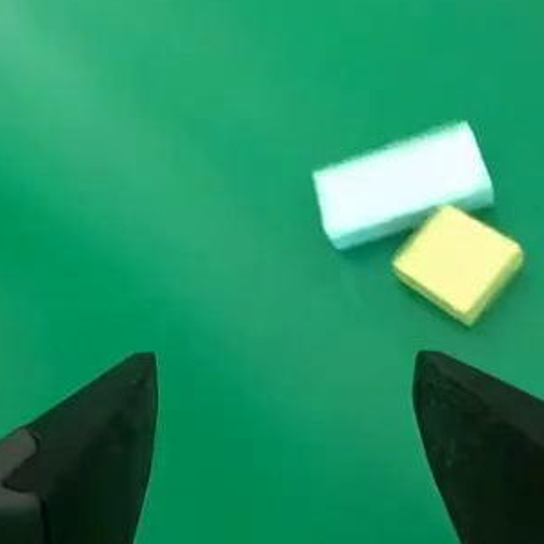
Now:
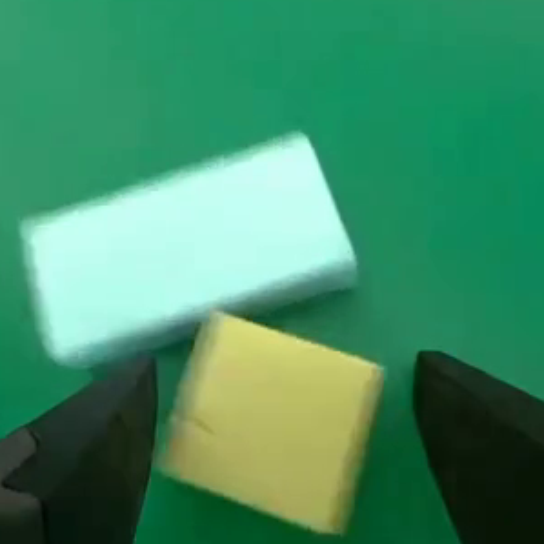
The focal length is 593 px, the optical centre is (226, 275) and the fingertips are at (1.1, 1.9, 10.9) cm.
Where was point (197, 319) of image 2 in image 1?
[402, 221]
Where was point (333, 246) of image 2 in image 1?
[479, 179]
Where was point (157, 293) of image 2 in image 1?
[382, 207]
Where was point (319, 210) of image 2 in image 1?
[472, 161]
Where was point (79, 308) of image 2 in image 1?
[342, 213]
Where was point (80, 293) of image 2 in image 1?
[343, 206]
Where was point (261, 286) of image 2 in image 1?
[438, 202]
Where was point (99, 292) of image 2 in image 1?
[352, 205]
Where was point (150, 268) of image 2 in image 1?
[379, 194]
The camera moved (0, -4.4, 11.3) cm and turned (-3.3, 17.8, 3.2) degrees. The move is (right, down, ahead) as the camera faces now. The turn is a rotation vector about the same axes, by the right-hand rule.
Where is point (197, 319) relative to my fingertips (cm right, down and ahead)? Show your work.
In image 1: (402, 221)
Lens distortion: small
With the camera's turn undone = (402, 221) rotated by (3.3, -17.8, -3.2) degrees = (209, 185)
Parallax in y = 185 - 319 = -134 px
Pixels from centre = 185 - 275 = -90 px
Depth = (focal length * move down - pixels from centre * move ahead) / parallax = (593 * (-4.4) - (-90) * 11.3) / (-134) = (-2609.2 - (-1017)) / (-134) = -1592.2 / (-134) = 11.9 cm
Right of the camera = (x - centre x) * depth / focal length = (197 - 226) * 11.9 / 593 = -0.6 cm
Down from the camera = (y - centre y) * depth / focal length = (319 - 275) * 11.9 / 593 = 0.9 cm
Offset = (right, down, depth) - fingertips = (-0.6, 0.9, 11.9) - (1.1, 1.9, 10.9) = (-1.7, -1.0, 1.0) cm
Between the fingers? maybe
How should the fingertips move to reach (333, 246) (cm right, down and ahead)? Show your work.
In image 1: (479, 179)
Lens distortion: small
With the camera's turn undone = (479, 179) rotated by (3.3, -17.8, -3.2) degrees = (277, 144)
Parallax in y = 144 - 246 = -102 px
Pixels from centre = 144 - 275 = -131 px
Depth = (focal length * move down - pixels from centre * move ahead) / parallax = (593 * (-4.4) - (-131) * 11.3) / (-102) = (-2609.2 - (-1480.3)) / (-102) = -1128.9 / (-102) = 11.1 cm
Right of the camera = (x - centre x) * depth / focal length = (333 - 226) * 11.1 / 593 = 2.0 cm
Down from the camera = (y - centre y) * depth / focal length = (246 - 275) * 11.1 / 593 = -0.5 cm
Offset = (right, down, depth) - fingertips = (2.0, -0.5, 11.1) - (1.1, 1.9, 10.9) = (0.9, -2.4, 0.2) cm
Between the fingers? no
